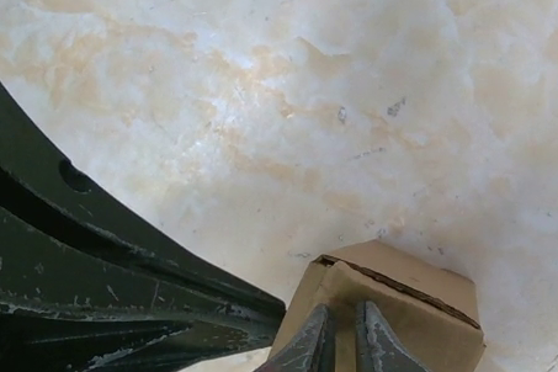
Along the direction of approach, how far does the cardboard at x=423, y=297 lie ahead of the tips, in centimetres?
0.8 centimetres
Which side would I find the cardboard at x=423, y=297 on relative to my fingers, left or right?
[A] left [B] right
[B] right
